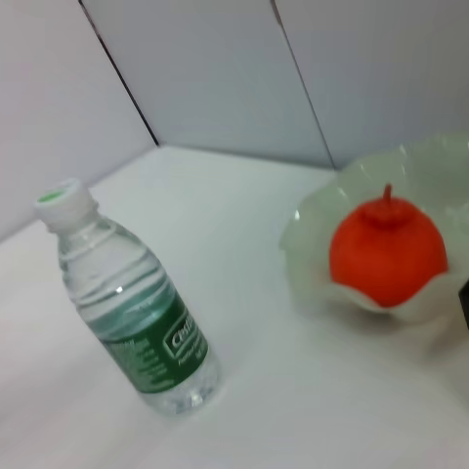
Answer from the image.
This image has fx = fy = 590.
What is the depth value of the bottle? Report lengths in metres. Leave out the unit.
0.373
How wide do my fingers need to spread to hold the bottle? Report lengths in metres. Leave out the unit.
0.058
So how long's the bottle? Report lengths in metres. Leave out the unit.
0.179
